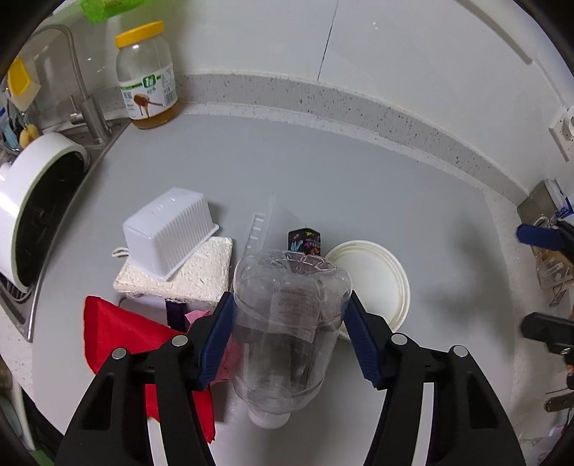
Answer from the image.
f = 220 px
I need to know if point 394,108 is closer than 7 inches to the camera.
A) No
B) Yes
A
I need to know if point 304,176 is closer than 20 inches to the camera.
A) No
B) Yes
B
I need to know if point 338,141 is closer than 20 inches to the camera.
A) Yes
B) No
A
